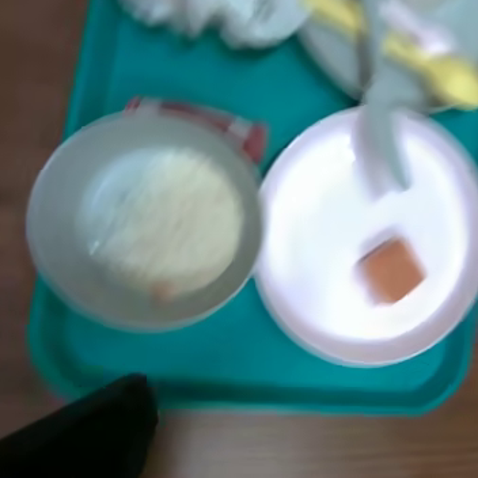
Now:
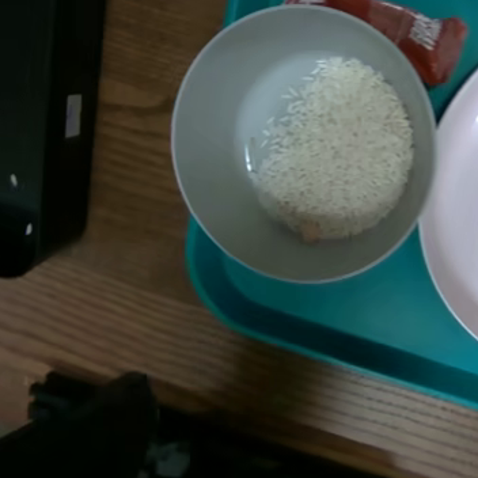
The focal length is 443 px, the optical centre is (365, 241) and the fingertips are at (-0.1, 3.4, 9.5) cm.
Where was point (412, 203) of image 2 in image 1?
[248, 254]
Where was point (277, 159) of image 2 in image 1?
[124, 235]
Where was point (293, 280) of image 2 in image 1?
[156, 328]
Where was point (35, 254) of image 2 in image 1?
out of view
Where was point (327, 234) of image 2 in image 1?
[179, 289]
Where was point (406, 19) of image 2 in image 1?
[228, 119]
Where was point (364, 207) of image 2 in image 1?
[208, 263]
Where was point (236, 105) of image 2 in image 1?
[80, 195]
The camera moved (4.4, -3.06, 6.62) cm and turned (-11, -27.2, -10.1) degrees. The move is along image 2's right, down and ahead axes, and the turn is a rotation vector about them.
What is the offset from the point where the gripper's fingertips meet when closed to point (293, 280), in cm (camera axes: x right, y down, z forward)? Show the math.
In image 1: (156, 328)
Lens distortion: small
Without the rotation = (156, 328) rotated by (11, 27.2, 10.1) degrees = (377, 220)
Shift in x = 377 - 293 = 84 px
Pixels from centre = 377 - 365 = 12 px
Depth = (focal length × move right - pixels from centre × move ahead) / shift = (443 × 4.4 - 12 × 6.62) / 84 = (1949.2 - 79.44) / 84 = 1869.76 / 84 = 22.3 cm
Right of the camera = (x - centre x) × depth / focal length = (293 - 365) × 22.3 / 443 = -3.6 cm
Down from the camera = (y - centre y) × depth / focal length = (280 - 241) × 22.3 / 443 = 2.0 cm
Offset = (right, down, depth) - fingertips = (-3.6, 2.0, 22.3) - (-0.1, 3.4, 9.5) = (-3.5, -1.4, 12.8) cm
Would closing now pinch that exact spot? no
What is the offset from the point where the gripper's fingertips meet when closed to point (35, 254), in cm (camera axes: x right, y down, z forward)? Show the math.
In image 1: out of view, so can't triangulate
Depth by eye ≈ 23.4 cm
Right of the camera ≈ -17.6 cm
Down from the camera ≈ 0.7 cm
Offset = (right, down, depth) - fingertips = (-17.6, 0.7, 23.4) - (-0.1, 3.4, 9.5) = (-17.5, -2.7, 13.9) cm
Would closing now pinch that exact spot? no
